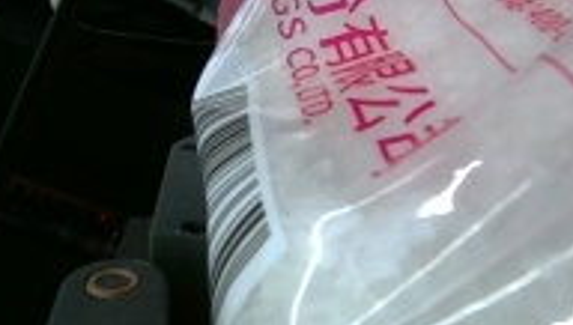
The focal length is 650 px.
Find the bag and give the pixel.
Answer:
[553,222]

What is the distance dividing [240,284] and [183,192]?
1.27 inches

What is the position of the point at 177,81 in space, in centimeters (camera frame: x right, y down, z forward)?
(-33.2, -24.2, 196.1)

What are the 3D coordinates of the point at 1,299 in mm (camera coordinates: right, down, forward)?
(-659, 317, 1453)

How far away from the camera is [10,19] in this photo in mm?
1668

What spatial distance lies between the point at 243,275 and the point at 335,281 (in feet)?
0.040

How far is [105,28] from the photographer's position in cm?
183.0

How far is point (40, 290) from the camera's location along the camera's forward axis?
149.0cm

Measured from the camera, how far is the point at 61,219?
1958 millimetres

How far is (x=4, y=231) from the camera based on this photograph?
1.472 metres

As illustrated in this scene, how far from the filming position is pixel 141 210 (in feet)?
6.668

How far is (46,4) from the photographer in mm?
1683

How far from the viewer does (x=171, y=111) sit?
6.150ft

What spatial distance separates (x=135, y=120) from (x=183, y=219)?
178.6 cm
